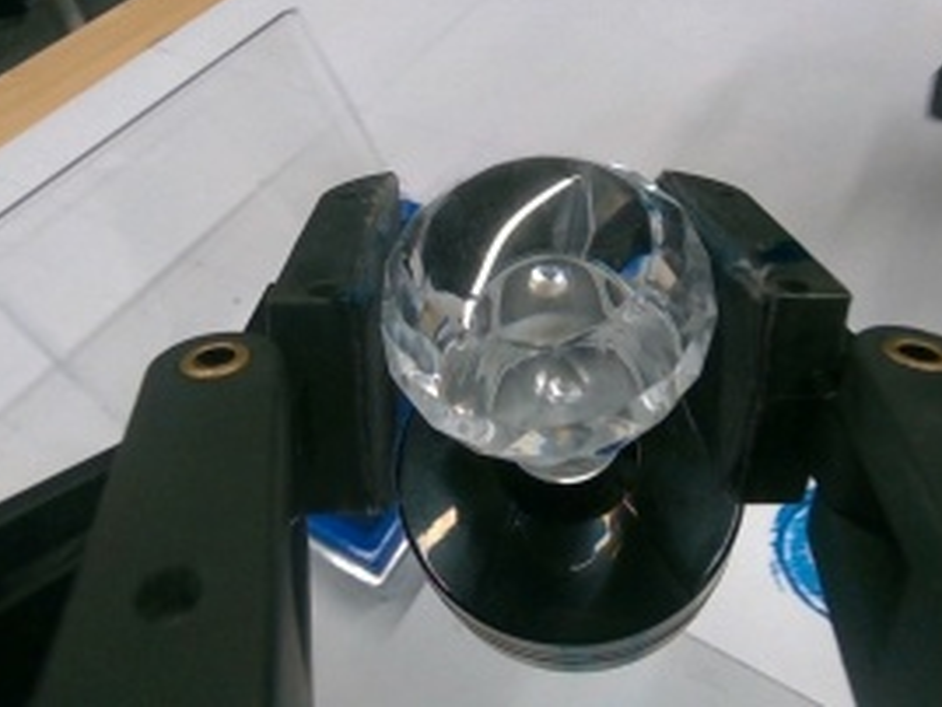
Prompt: Find the distance between the faceted crystal knob at (548, 302) and the camera. (in cm) Leave out the unit.
Response: 9.2

Prompt: the faceted crystal knob at (548, 302) how wide
(in cm) Leave out the unit.
Response: 4.1

